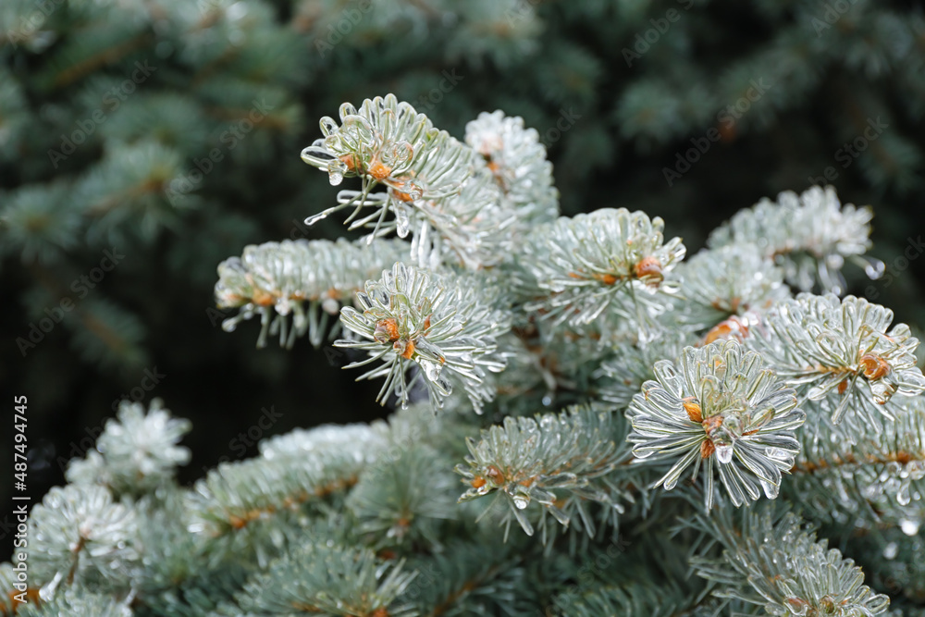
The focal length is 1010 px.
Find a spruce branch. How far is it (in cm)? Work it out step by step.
Pixel: (281, 480)
Opposite edges: (189, 526), (383, 432)
Apparent span = √((383 - 189)² + (526 - 432)²) = 216 px
Actual span ≈ 6.5 cm
Depth = focal length × actual span / apparent span = 1010 × 6.5 / 216 = 30.4 cm
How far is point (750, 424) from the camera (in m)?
0.213
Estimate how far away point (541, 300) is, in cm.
26.3
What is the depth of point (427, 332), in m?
0.224
